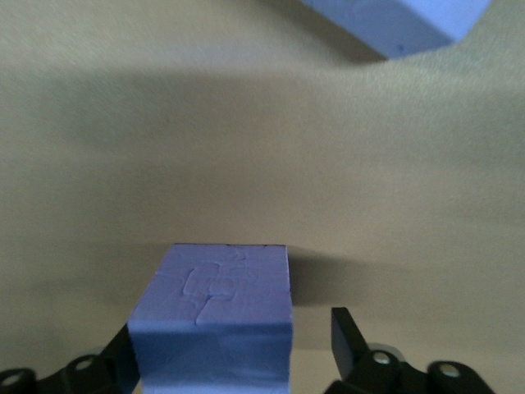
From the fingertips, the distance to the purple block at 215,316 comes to 5 centimeters.
